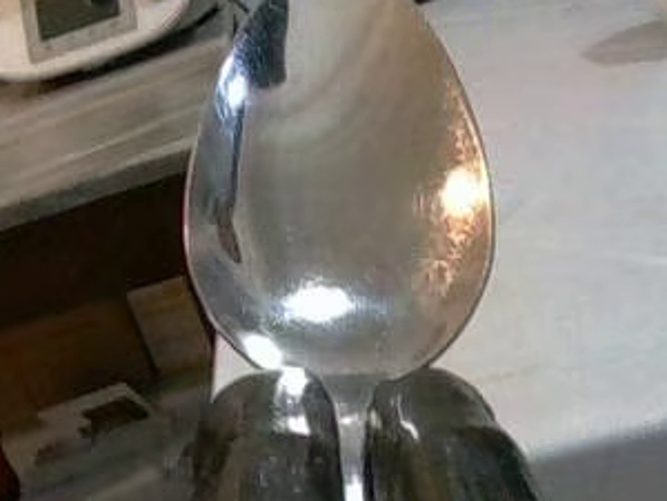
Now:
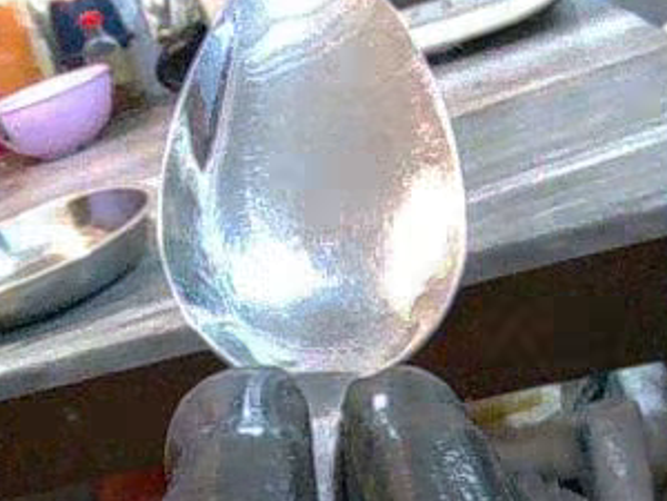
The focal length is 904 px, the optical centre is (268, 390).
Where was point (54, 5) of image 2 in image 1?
out of view
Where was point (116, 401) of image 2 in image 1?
out of view
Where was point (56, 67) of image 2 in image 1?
out of view
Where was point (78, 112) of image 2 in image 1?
out of view
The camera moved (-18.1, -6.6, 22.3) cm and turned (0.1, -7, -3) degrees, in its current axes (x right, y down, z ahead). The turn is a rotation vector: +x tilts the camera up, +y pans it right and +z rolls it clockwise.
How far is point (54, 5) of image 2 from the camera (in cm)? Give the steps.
Match in image 1: out of view, so can't triangulate
Depth ≈ 95.9 cm
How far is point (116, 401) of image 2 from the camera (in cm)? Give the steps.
Match in image 1: out of view, so can't triangulate
Depth ≈ 45.5 cm
